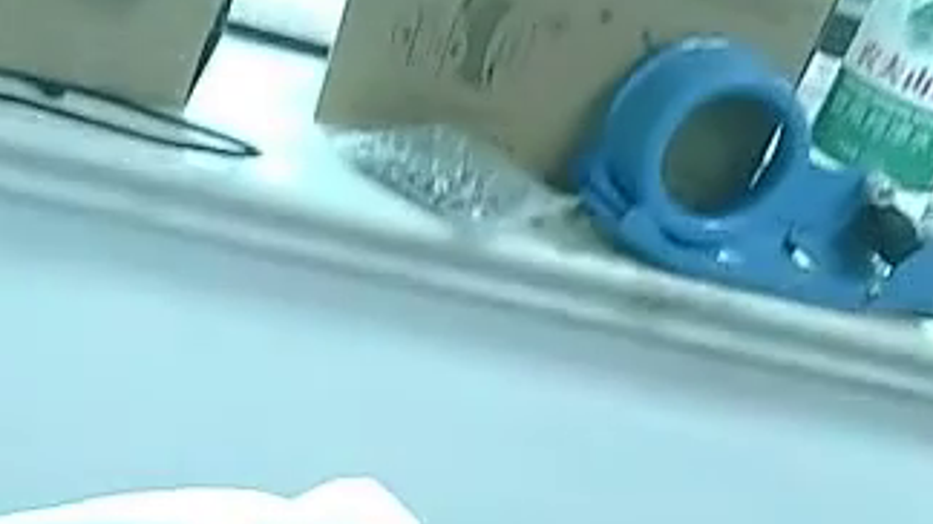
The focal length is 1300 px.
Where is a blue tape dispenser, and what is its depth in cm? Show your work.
Pixel: (701, 179)
Endpoints: (617, 86), (865, 310)
Apparent span = sqrt((865 - 617)^2 + (310 - 86)^2) = 334 px
True span ≈ 14.4 cm
Depth = focal length * true span / apparent span = 1300 * 14.4 / 334 = 56.0 cm
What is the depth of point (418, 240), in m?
0.518
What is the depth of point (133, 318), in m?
0.532
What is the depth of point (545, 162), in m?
0.581
